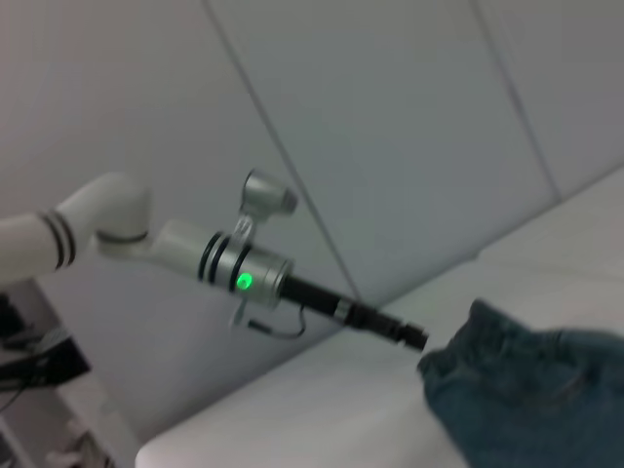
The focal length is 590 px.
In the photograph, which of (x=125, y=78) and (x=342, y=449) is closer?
(x=342, y=449)

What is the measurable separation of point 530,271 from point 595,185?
0.853ft

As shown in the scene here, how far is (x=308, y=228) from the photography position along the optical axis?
0.820 meters

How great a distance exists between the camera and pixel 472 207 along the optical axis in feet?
2.872

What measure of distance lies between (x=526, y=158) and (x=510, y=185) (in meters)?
0.046

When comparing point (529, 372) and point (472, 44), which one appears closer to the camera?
point (529, 372)

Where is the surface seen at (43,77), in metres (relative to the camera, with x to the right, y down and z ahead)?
(-0.327, -0.188, 0.711)

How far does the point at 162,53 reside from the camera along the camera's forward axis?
73.7cm

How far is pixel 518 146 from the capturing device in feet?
2.873

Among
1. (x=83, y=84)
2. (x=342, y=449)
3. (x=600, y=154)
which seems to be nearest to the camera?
(x=342, y=449)

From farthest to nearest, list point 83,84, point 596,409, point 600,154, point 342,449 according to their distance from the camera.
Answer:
1. point 600,154
2. point 83,84
3. point 342,449
4. point 596,409

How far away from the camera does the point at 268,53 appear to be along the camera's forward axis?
0.769 m

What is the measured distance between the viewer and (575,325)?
0.571 meters

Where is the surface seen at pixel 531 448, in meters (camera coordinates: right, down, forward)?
(0.152, 0.151, 0.423)

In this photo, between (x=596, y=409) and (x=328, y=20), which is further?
(x=328, y=20)

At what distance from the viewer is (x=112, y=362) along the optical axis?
2.621 feet

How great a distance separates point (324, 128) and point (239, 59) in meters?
0.141

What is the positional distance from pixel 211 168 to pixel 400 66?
294 millimetres

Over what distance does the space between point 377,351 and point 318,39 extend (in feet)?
1.351

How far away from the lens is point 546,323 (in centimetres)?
60.1

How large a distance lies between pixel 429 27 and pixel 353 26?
0.109 meters

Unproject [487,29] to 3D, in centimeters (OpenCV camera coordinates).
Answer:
(23.8, -28.9, 83.6)

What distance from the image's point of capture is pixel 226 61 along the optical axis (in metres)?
0.758
